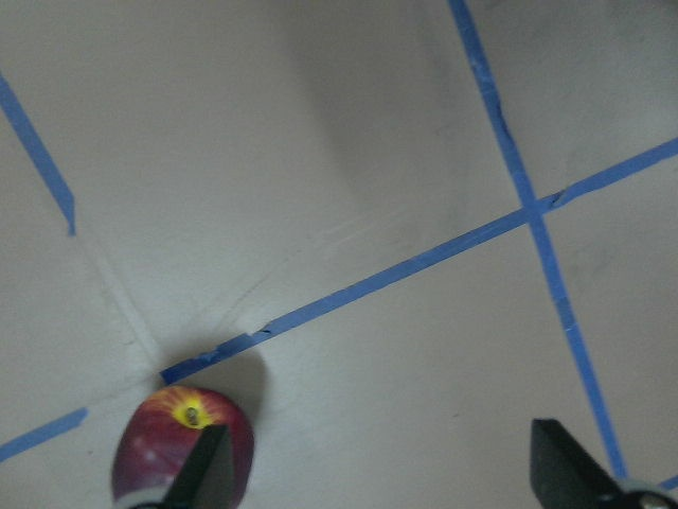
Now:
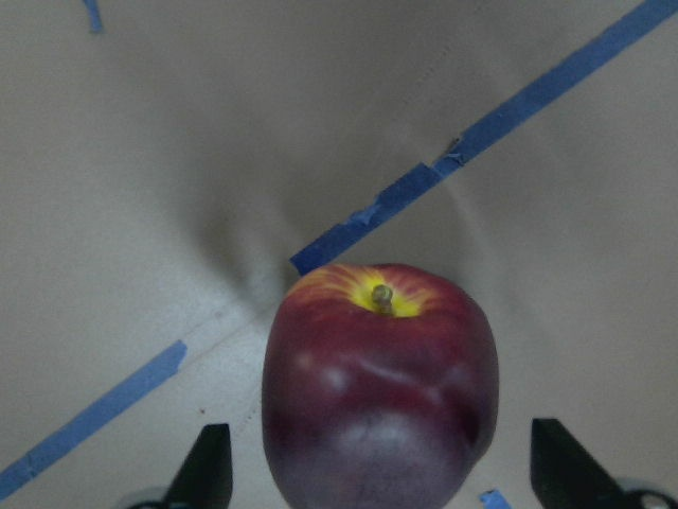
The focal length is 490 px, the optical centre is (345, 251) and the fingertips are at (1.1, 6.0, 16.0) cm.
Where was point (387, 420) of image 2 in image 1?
[169, 482]
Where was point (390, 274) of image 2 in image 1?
[205, 399]
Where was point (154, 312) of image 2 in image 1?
[73, 388]
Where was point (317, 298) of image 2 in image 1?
[154, 409]
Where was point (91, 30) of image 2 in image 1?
[67, 235]
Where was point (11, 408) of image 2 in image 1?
out of view
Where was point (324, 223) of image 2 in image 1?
[184, 356]
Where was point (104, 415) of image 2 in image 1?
[28, 443]
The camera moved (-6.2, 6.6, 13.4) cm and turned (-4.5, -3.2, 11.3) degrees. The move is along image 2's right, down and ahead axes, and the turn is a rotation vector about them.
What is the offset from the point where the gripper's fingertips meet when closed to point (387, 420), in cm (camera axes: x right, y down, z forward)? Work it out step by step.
In image 1: (169, 482)
Lens distortion: small
Without the rotation = (169, 482) rotated by (4.5, 3.2, -11.3) degrees = (247, 459)
Shift in x = 247 - 387 = -140 px
Pixels from centre = 247 - 345 = -98 px
Depth = (focal length * move right - pixels from centre * move ahead) / shift = (490 * (-6.2) - (-98) * 13.4) / (-140) = (-3038 - (-1313.2)) / (-140) = -1724.8 / (-140) = 12.3 cm
Right of the camera = (x - centre x) * depth / focal length = (387 - 345) * 12.3 / 490 = 1.1 cm
Down from the camera = (y - centre y) * depth / focal length = (420 - 251) * 12.3 / 490 = 4.2 cm
From the fingertips = (right, down, depth) - fingertips = (1.1, 4.2, 12.3) - (1.1, 6.0, 16.0) = (0.0, -1.8, -3.7) cm
Between the fingers? no
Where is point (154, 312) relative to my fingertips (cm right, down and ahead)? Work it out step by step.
In image 1: (73, 388)
Lens distortion: small
Without the rotation = (73, 388) rotated by (4.5, 3.2, -11.3) degrees = (140, 390)
Shift in y = 390 - 312 = 78 px
Pixels from centre = 390 - 251 = 139 px
Depth = (focal length * move down - pixels from centre * move ahead) / shift = (490 * 6.6 - 139 * 13.4) / 78 = (3234 - 1862.6) / 78 = 1371.4 / 78 = 17.6 cm
Right of the camera = (x - centre x) * depth / focal length = (154 - 345) * 17.6 / 490 = -6.9 cm
Down from the camera = (y - centre y) * depth / focal length = (312 - 251) * 17.6 / 490 = 2.2 cm
From the fingertips = (right, down, depth) - fingertips = (-6.9, 2.2, 17.6) - (1.1, 6.0, 16.0) = (-8.0, -3.8, 1.6) cm
Between the fingers? no
